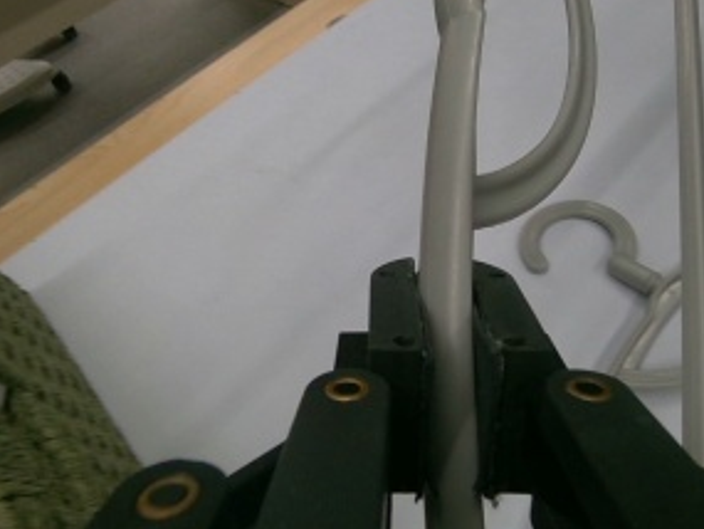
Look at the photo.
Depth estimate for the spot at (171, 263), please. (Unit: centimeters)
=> 36.8
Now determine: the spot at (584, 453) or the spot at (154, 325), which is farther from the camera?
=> spot at (154, 325)
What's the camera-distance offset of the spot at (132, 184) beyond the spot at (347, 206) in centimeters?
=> 6.3
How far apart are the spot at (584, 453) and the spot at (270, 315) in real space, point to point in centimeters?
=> 27.6
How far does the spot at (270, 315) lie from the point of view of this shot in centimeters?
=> 32.4
